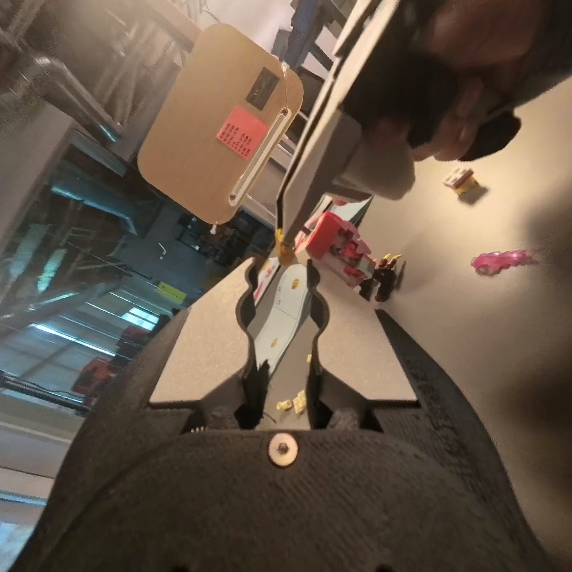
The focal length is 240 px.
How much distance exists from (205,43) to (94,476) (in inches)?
26.40

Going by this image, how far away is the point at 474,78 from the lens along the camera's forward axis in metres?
0.118

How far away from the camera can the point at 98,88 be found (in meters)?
2.653

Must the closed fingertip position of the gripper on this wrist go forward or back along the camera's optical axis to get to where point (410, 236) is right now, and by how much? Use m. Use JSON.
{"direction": "forward", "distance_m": 0.080}

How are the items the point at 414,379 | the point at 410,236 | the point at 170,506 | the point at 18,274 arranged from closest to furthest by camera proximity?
the point at 170,506
the point at 414,379
the point at 410,236
the point at 18,274

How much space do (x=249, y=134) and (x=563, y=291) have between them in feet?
1.736

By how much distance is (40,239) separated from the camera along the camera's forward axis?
122.37 inches

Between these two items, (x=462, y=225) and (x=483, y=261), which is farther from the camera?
(x=462, y=225)

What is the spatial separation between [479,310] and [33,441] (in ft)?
12.404

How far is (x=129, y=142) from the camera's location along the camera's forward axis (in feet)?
10.596

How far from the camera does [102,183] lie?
3.872m

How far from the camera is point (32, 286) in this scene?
3.586 metres

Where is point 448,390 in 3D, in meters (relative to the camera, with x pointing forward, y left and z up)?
(0.066, -0.045, -0.029)

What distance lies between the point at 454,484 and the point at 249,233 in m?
4.684

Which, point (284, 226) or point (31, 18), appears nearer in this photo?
point (284, 226)

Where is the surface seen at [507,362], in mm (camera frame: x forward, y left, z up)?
(120, -111, -38)

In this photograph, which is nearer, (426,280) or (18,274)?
(426,280)

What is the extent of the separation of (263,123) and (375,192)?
46.5 centimetres

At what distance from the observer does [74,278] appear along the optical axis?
15.450 ft

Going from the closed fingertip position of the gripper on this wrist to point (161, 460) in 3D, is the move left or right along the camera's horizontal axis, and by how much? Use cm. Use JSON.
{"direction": "left", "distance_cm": 2.5}

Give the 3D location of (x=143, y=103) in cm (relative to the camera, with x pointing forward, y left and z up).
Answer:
(330.6, 196.8, 251.8)

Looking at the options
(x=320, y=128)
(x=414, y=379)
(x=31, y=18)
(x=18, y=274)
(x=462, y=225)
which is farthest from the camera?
(x=18, y=274)

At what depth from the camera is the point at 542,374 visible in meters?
0.108

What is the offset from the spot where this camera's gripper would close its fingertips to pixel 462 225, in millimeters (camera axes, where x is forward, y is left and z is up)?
(36, -138, 32)

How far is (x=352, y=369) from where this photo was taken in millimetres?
72

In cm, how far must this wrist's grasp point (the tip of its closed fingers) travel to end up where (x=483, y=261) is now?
12.6

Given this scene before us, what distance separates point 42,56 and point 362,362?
3.299 metres
